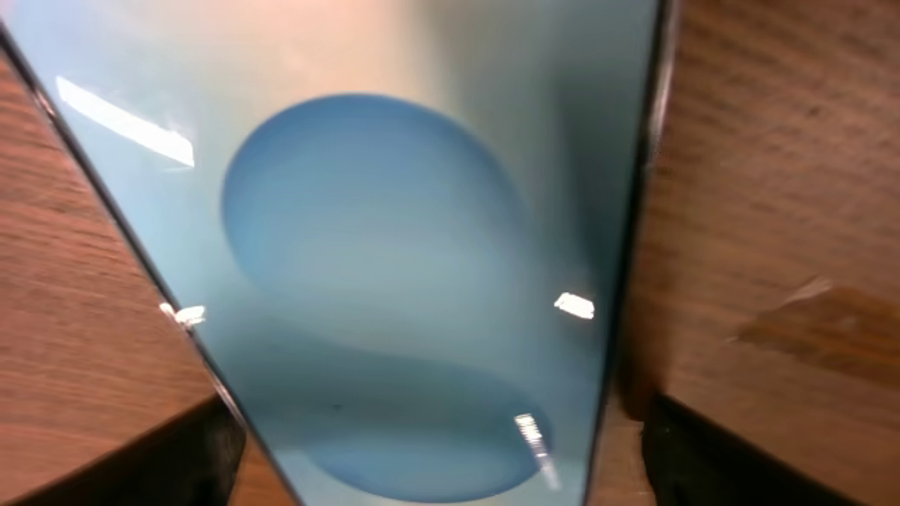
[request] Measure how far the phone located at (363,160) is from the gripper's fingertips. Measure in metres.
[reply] ~0.058 metres
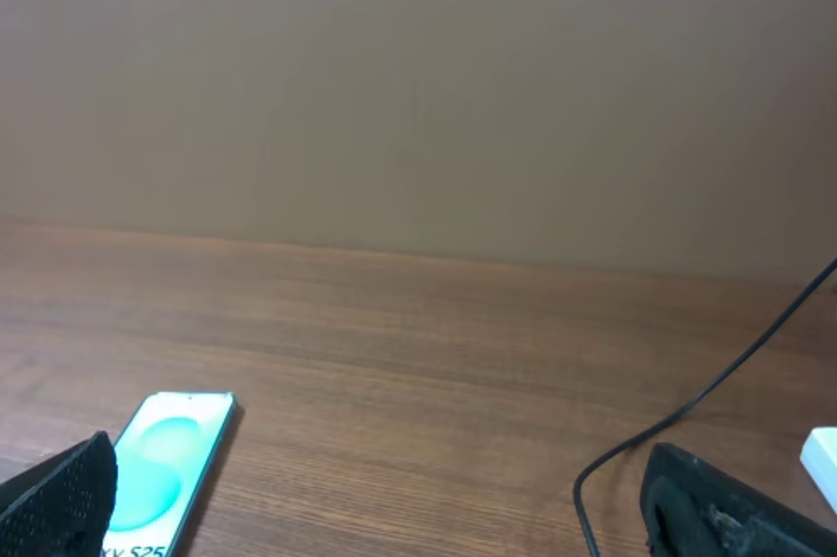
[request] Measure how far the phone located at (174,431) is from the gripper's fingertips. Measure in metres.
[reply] ~0.309 metres
